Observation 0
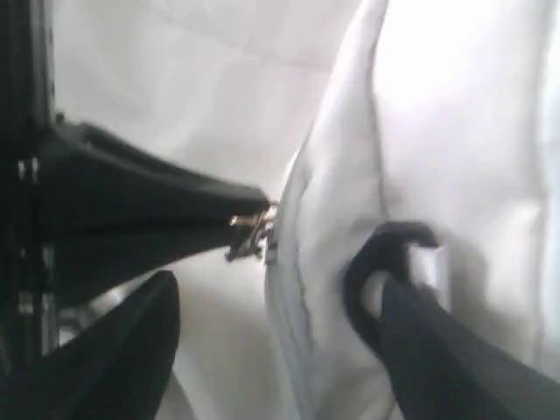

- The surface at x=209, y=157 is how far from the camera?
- roughly 252 millimetres
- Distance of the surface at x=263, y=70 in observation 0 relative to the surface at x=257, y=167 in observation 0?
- roughly 54 millimetres
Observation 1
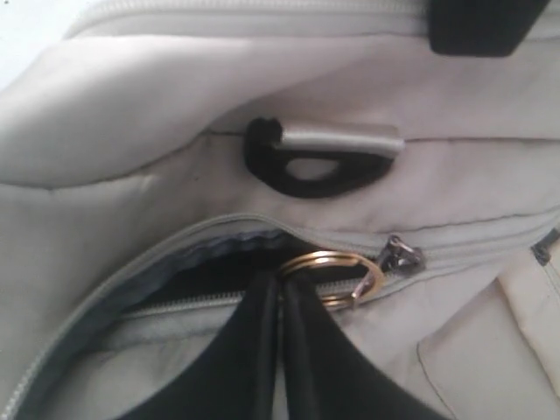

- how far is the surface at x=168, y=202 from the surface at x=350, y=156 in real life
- roughly 53 millimetres
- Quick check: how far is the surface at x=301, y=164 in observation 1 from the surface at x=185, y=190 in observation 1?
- roughly 34 millimetres
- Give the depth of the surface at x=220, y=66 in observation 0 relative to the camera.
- roughly 247 millimetres
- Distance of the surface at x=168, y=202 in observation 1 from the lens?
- roughly 119 millimetres
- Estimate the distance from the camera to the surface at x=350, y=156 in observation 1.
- roughly 123 millimetres
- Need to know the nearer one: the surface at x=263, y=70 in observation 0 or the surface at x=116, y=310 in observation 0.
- the surface at x=116, y=310 in observation 0
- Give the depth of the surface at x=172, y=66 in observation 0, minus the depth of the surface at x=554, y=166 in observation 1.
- 111 millimetres
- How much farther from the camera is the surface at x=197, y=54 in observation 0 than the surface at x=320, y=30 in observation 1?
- 148 millimetres
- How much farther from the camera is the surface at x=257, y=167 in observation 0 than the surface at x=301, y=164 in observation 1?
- 119 millimetres
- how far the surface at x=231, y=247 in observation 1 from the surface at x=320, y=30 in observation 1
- roughly 68 millimetres
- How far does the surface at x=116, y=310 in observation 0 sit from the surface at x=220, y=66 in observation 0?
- roughly 182 millimetres
